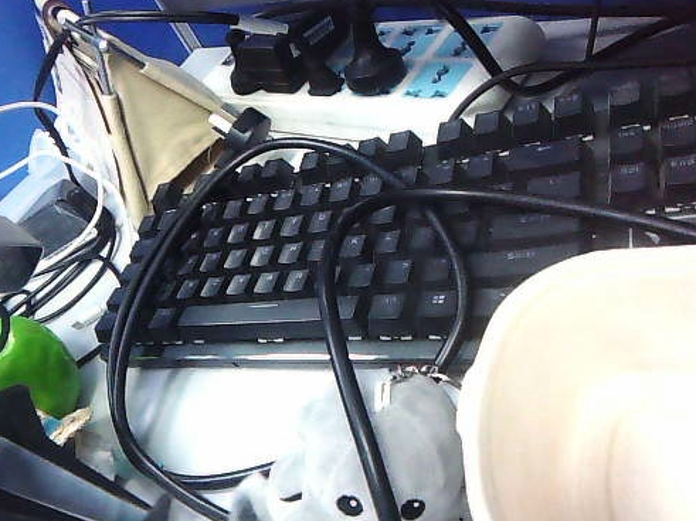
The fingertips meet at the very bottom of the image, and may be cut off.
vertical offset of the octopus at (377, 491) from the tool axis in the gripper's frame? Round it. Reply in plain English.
The up/down move of the end effector in its own frame that lines it up with the octopus at (377, 491) is 9 cm down.

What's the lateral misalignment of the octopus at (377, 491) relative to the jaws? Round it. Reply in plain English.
Probably 4 cm to the right.

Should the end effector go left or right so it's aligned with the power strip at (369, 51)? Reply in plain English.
From what I can see, right.

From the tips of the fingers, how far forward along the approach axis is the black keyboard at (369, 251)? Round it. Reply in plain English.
Close to 22 cm.

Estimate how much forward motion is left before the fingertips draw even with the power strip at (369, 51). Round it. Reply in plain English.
I'd say 36 cm.

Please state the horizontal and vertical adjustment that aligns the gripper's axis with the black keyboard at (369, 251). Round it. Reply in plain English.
Move 6 cm to the right and 9 cm down.

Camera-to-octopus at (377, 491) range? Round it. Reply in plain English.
The octopus at (377, 491) sits about 21 cm away.

